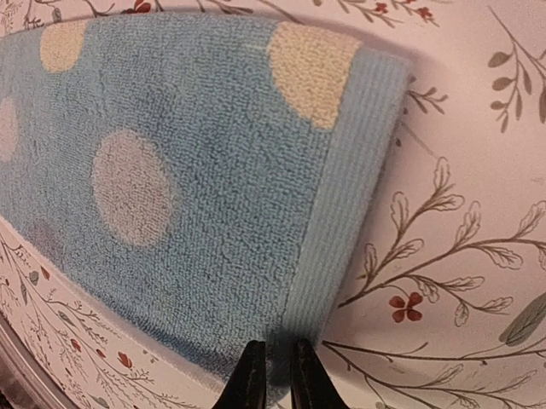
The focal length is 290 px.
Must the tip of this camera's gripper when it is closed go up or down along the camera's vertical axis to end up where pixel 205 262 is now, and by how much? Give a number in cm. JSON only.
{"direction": "up", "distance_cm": 3.1}

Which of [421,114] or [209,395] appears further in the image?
[209,395]

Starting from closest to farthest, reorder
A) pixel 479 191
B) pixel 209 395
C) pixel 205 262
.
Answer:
pixel 479 191 → pixel 205 262 → pixel 209 395

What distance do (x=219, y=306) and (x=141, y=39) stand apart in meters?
0.104

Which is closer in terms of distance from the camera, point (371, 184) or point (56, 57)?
point (371, 184)

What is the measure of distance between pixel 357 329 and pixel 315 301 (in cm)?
2.0

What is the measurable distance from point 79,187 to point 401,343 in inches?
5.84

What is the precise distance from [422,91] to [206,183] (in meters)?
0.072

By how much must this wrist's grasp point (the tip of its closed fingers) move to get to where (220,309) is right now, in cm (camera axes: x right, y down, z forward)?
(-2.1, -1.3, 0.6)

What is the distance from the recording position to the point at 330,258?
0.278ft

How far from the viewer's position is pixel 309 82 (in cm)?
7.7

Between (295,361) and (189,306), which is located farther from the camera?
(189,306)

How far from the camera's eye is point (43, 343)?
0.590 ft

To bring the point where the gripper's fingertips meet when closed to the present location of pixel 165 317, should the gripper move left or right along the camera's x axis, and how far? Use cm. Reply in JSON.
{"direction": "left", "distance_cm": 4.7}

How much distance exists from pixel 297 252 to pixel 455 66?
0.074 meters

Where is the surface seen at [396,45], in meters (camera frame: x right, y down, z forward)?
(0.035, -0.046, 0.071)

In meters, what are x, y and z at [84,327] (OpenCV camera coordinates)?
(-0.119, 0.078, 0.143)

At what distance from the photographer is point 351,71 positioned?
0.239ft

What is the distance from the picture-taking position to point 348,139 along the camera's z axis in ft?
0.253

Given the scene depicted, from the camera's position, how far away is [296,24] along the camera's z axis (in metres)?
0.076

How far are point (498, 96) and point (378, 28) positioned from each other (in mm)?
41

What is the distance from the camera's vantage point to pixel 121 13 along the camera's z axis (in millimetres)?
97

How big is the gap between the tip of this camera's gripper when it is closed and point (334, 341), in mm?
20

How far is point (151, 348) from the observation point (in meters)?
0.118

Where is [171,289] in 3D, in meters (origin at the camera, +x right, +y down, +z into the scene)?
(-0.040, 0.034, 0.105)

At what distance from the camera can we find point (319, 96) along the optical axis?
0.251 ft

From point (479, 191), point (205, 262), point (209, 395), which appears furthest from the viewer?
point (209, 395)
